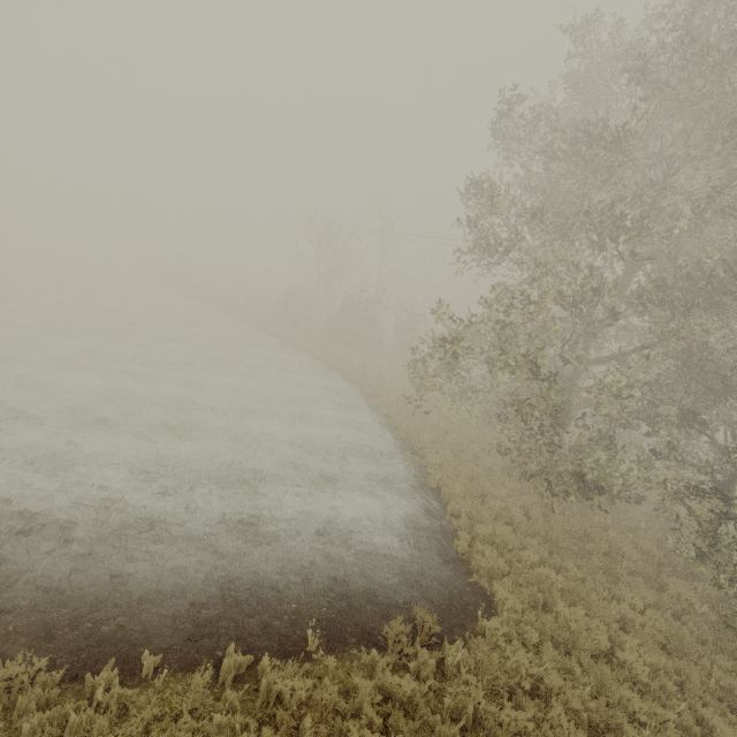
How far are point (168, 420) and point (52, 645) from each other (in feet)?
27.3

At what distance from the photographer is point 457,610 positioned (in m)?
7.87

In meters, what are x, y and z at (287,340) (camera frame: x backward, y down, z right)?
(-28.84, -2.21, -6.35)

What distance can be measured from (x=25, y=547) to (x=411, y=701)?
286 inches

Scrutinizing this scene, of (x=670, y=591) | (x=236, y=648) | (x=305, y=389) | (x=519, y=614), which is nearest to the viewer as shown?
(x=236, y=648)

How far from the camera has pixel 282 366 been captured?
2316 centimetres

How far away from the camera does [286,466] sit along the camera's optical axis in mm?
11938

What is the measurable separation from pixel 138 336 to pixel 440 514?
20.3 metres

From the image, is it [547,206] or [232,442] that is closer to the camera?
[547,206]

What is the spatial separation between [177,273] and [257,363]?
35.0 m

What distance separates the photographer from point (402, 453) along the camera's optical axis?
14891mm

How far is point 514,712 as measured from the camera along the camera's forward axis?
548 cm

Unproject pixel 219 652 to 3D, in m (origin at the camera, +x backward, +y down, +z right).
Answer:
(-5.83, 4.49, -2.36)

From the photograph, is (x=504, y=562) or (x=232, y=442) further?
(x=232, y=442)

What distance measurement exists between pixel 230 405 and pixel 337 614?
10.6 meters

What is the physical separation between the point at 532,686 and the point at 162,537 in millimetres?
7713

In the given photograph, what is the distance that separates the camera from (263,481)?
10781 mm

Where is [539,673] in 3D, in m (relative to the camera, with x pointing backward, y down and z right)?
(-6.55, 5.41, 3.04)

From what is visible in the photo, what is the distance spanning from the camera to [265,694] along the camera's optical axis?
5336 mm

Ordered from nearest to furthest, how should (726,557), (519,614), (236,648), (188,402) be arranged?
(236,648), (519,614), (726,557), (188,402)

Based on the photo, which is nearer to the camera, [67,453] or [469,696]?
[469,696]

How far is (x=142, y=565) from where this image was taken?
7.00m

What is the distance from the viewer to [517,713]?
5.39 meters
